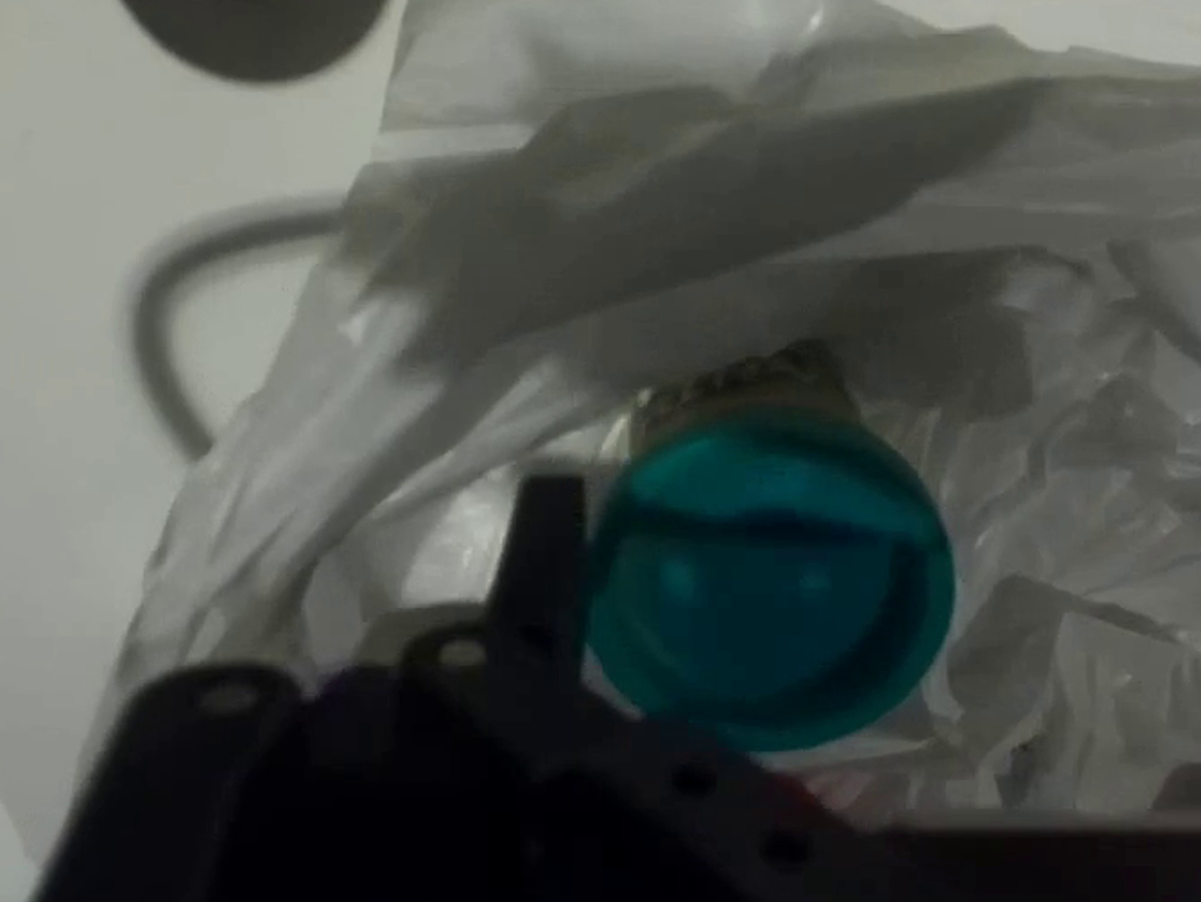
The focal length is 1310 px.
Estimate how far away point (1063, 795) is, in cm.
24.3
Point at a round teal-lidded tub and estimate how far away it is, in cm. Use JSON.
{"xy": [769, 585], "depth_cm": 17.9}
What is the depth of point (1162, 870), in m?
0.091
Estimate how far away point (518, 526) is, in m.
0.141
